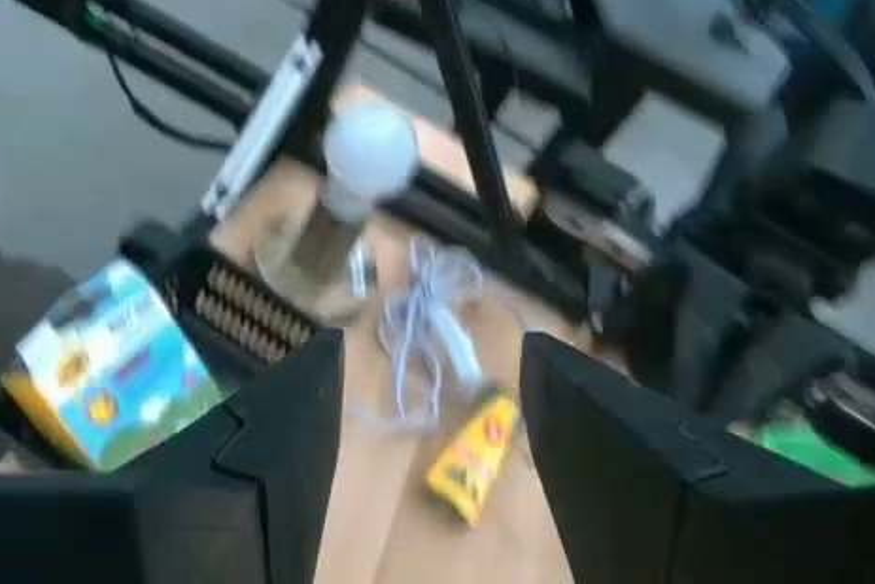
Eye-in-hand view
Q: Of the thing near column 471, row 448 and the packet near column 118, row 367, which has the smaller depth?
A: the packet
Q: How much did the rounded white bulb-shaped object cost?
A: The photo can't tell us that
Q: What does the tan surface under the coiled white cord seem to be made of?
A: Wood, by its look
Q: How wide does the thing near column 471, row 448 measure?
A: 4.0 centimetres
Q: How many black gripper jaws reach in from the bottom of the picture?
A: Two
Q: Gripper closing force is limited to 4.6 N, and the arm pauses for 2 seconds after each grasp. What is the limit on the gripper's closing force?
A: The gripper's closing force is limited to 4.6 N.
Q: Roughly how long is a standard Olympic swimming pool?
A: 50 metres
